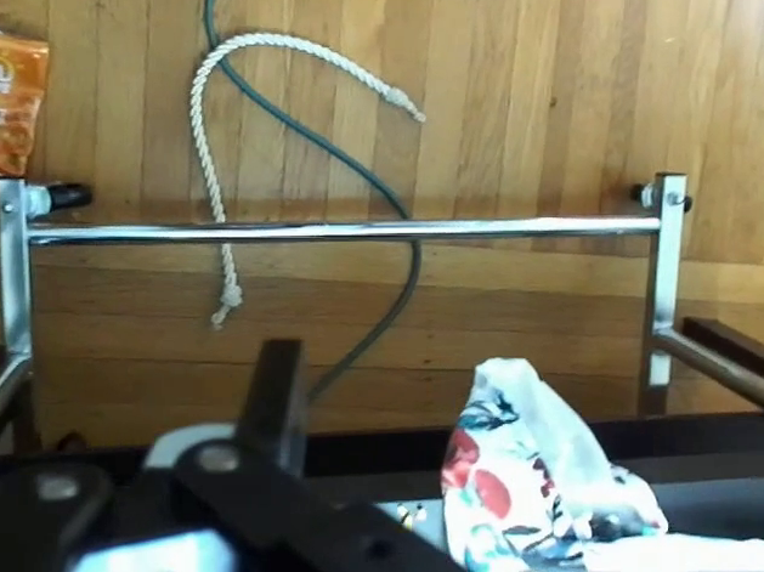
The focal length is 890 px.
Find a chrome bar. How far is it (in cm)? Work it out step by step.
Pixel: (554, 226)
Endpoints: (28, 234), (660, 226)
Span in the image = √((660 - 28)² + (234 - 226)²) = 632 px
Physical span ≈ 67.0 cm
Distance from the camera = focal length · physical span / span in the image = 890 · 67.0 / 632 = 94.4 cm
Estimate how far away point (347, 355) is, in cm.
107.8
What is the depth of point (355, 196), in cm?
104.4
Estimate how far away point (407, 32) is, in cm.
102.0
